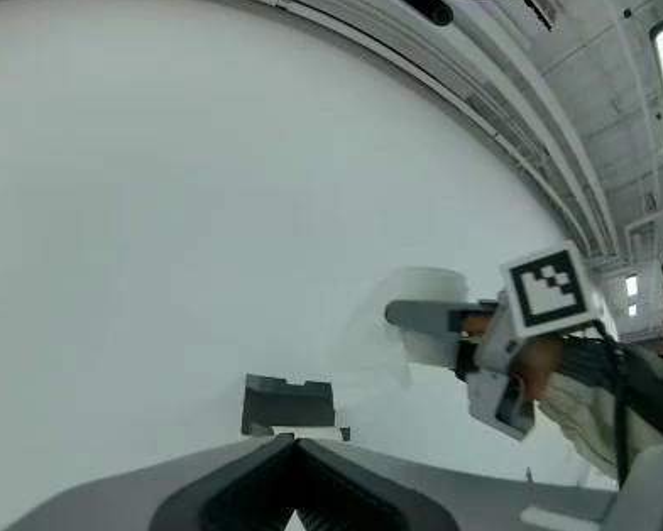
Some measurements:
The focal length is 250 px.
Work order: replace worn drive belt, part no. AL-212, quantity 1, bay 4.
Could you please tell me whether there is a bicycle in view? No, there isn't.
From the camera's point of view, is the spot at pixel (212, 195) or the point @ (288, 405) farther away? the spot at pixel (212, 195)
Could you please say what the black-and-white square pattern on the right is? A fiducial marker
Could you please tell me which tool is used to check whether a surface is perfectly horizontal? A spirit level
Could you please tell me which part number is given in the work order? AL-212
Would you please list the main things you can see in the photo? A white surface, a hand-held gripper, a person's hand, a pale cylindrical object, a dark grey block-like object, and a ceiling with lights
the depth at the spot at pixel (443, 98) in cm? 150.5 cm
